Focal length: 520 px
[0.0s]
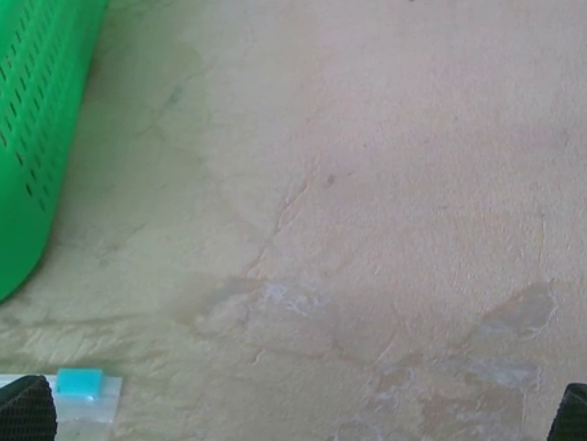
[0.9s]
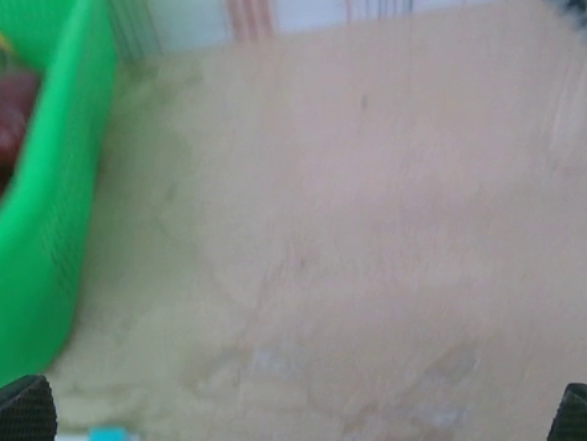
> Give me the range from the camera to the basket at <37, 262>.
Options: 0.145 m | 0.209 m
0.209 m
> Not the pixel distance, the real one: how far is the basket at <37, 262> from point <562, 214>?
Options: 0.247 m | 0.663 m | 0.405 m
0.247 m
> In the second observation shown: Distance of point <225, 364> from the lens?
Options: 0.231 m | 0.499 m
0.231 m
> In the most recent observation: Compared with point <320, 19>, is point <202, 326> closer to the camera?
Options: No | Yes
Yes
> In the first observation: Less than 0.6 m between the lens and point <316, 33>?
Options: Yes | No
Yes
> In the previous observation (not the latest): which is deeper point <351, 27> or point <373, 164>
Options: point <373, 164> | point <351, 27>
point <351, 27>
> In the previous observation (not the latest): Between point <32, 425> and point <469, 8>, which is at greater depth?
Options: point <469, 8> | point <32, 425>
point <469, 8>
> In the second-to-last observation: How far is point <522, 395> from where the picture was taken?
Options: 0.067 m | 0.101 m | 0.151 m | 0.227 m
0.151 m
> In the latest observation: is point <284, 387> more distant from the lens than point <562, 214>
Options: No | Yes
No
